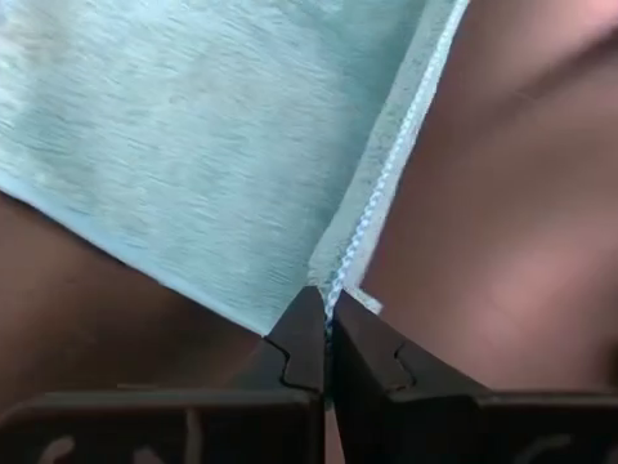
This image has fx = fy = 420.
[request] Checking: how far is the point at [305, 357] from the point at [197, 215] (inches)?
[reply] 4.7
[request] Checking: how far is the point at [71, 83] from the point at [256, 192] (inches)?
[reply] 3.4
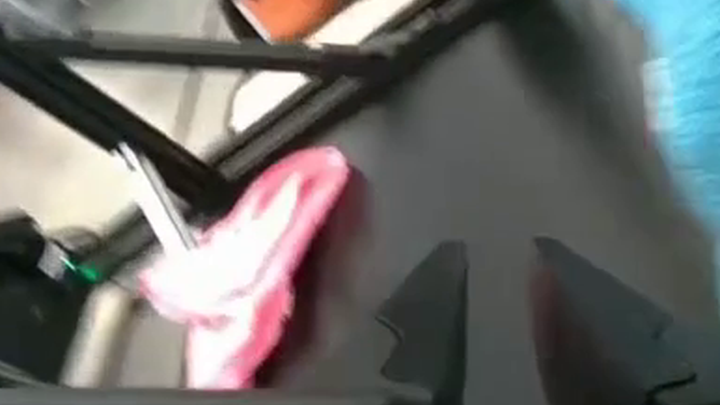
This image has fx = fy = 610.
[request] Checking: how far is the point at [88, 99] from the point at [426, 355] (inches)?
[reply] 21.5
[request] Checking: how far is the point at [58, 333] from the point at [394, 157] (inches)?
[reply] 98.1
